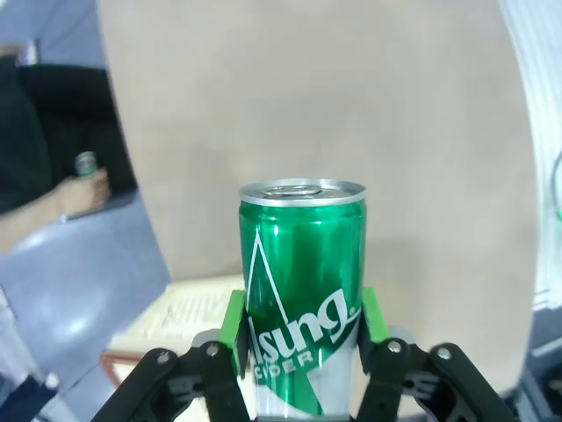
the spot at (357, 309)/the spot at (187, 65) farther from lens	the spot at (187, 65)
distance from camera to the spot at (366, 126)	386 millimeters
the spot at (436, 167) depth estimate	383 millimeters
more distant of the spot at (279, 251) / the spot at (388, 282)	the spot at (388, 282)
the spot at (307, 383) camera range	117 millimeters
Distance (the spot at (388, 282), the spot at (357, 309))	346 millimeters
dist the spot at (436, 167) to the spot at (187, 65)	369 millimeters
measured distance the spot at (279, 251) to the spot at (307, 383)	57 millimeters
